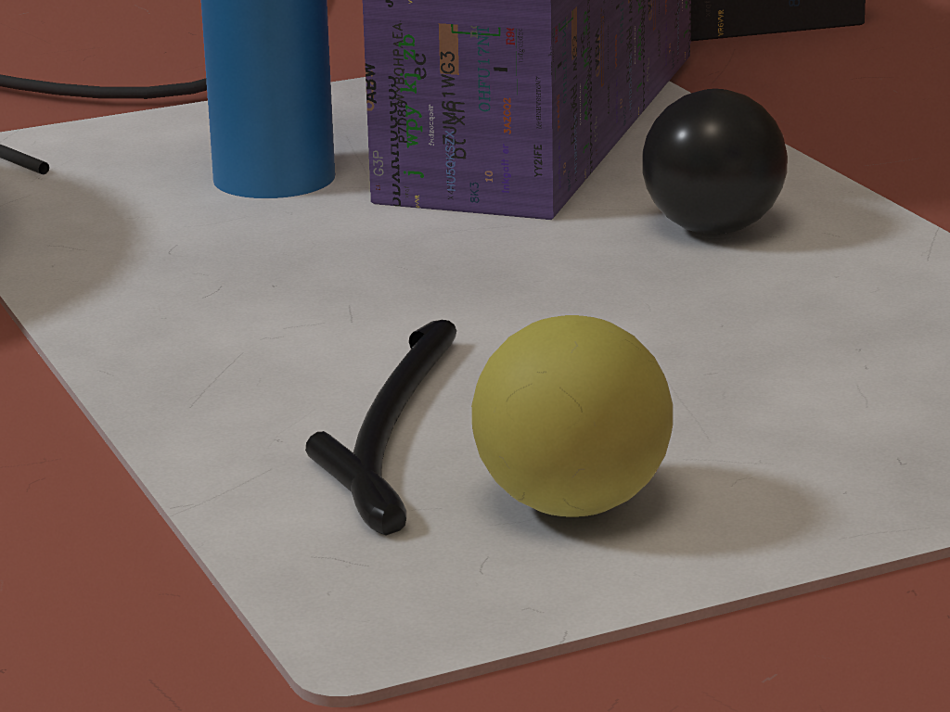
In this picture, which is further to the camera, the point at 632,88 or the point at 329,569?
the point at 632,88

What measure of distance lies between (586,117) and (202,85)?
15.6cm

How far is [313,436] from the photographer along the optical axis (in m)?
0.560

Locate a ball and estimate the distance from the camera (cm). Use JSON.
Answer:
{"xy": [571, 415], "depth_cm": 50.9}

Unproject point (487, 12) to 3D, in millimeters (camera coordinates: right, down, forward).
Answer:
(3, -94, 685)

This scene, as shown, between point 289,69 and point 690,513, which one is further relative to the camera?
point 289,69

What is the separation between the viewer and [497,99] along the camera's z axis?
2.276 feet

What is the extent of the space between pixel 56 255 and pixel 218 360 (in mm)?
92

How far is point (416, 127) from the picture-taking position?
70.5cm

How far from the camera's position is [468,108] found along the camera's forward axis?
698 mm

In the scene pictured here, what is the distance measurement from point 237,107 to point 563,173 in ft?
0.315

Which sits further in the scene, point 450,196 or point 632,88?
point 632,88

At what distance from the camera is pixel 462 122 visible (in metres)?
0.700

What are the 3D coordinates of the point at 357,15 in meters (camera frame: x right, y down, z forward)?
(-0.043, -0.125, 0.915)

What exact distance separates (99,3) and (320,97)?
243mm

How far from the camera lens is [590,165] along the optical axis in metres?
0.736

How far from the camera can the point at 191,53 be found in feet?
2.869

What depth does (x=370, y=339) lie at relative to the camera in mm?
627
